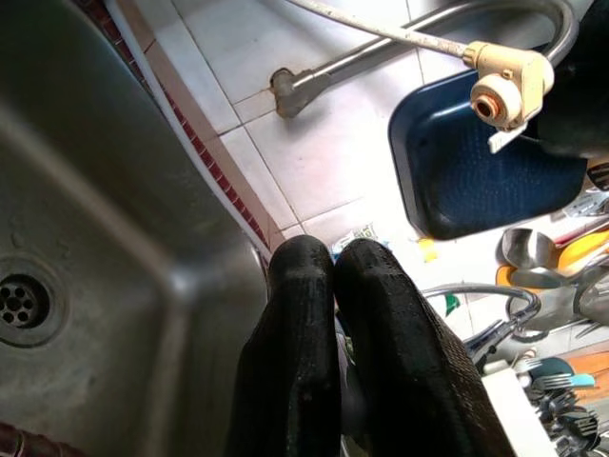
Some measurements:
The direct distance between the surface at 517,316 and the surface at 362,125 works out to 14.5in.
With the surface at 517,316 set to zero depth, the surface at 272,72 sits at -4.5in.
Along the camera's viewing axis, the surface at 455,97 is 18.6in out.
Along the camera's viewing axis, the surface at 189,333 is 19.2in out.
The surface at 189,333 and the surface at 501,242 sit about 21.6in from each other.
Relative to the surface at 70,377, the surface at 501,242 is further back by 12.7in.
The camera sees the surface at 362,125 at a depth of 20.3in.
